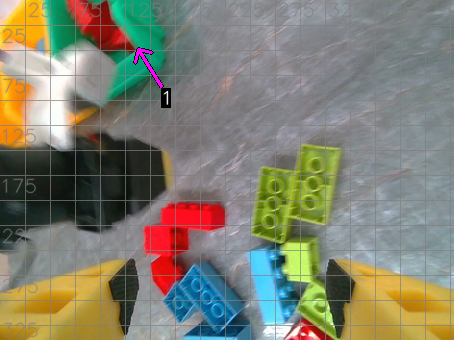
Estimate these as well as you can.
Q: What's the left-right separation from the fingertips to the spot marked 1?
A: Best guess: 4.0 inches to the left.
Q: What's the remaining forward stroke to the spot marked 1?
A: The spot marked 1 is 10.3 inches ahead.
